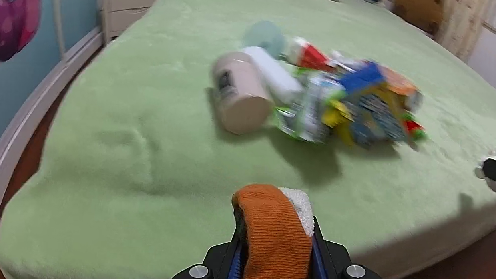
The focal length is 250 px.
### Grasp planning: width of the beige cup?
About 47 mm

